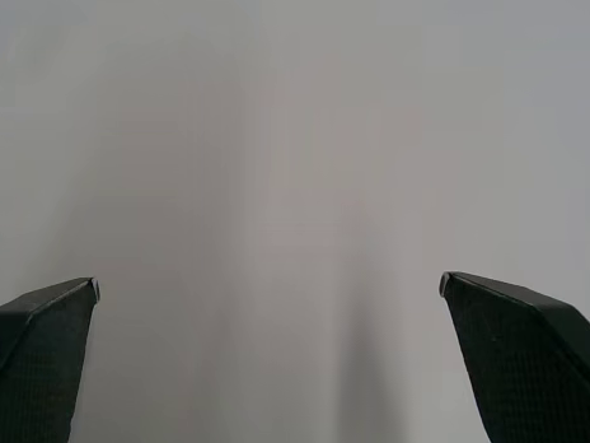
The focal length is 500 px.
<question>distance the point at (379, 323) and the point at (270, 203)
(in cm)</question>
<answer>about 4.8 cm</answer>
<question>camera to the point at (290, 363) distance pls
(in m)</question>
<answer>about 0.127 m</answer>
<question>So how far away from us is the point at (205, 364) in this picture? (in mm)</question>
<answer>about 122 mm</answer>
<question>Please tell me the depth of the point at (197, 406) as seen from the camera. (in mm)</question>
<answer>about 115 mm</answer>
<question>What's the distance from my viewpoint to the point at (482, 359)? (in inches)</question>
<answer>about 3.5 in</answer>
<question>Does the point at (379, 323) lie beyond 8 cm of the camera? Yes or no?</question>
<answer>yes</answer>
